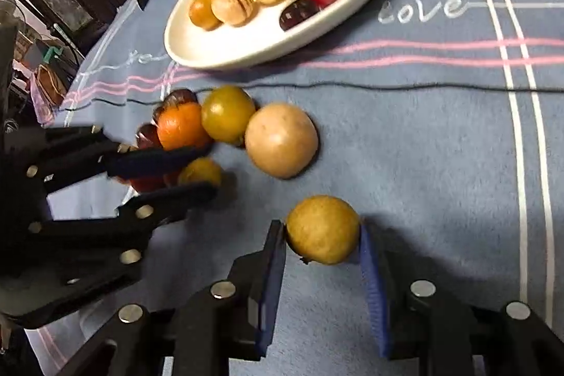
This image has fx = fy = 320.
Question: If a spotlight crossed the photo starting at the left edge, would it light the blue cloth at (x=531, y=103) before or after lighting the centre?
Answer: after

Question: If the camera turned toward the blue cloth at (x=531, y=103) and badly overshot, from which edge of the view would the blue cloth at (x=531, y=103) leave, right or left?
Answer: left

